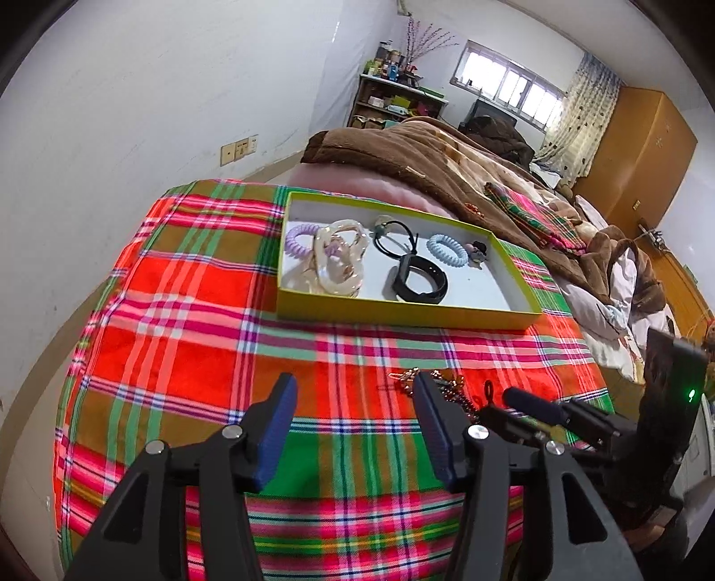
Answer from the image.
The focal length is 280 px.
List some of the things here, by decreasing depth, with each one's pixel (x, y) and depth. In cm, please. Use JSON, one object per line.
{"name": "brown blanket", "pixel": [428, 155], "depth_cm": 60.3}
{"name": "light blue hair tie", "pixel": [446, 249], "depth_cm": 33.5}
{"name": "yellow-green shallow box", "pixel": [494, 295], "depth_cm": 30.2}
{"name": "black fitness band", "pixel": [411, 259], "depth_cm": 27.8}
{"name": "purple coil hair tie", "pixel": [292, 247], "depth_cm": 25.5}

